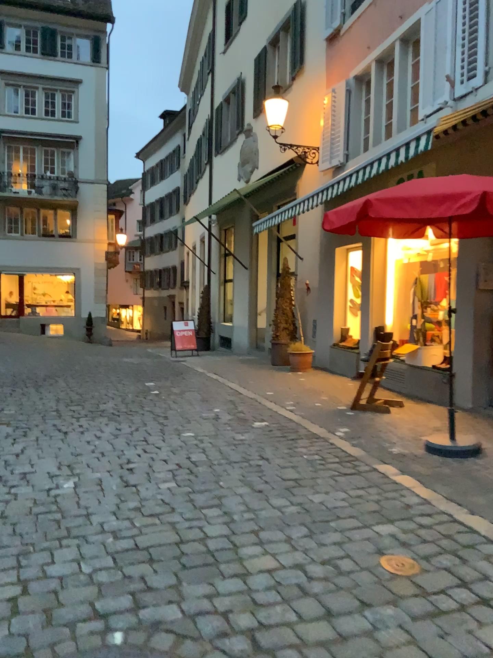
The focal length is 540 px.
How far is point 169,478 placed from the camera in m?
3.72

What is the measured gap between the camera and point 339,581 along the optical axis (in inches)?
95.4

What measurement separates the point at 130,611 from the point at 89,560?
475mm

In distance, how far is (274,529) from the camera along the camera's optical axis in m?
2.92

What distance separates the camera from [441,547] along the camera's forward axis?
9.14 feet

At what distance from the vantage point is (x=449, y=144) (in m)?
4.06

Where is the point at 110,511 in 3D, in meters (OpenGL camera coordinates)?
(-0.77, -1.07, -3.08)

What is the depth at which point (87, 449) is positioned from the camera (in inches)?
171

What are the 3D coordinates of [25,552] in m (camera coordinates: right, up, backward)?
(-1.04, -1.09, -2.57)

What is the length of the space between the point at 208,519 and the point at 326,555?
27.9 inches

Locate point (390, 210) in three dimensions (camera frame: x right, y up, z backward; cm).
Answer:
(101, 77, -378)

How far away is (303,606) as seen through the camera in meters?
2.21

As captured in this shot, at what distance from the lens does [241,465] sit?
13.3 feet

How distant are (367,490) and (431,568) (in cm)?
99

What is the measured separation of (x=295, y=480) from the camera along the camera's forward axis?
3736 millimetres

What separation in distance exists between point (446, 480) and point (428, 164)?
237 centimetres
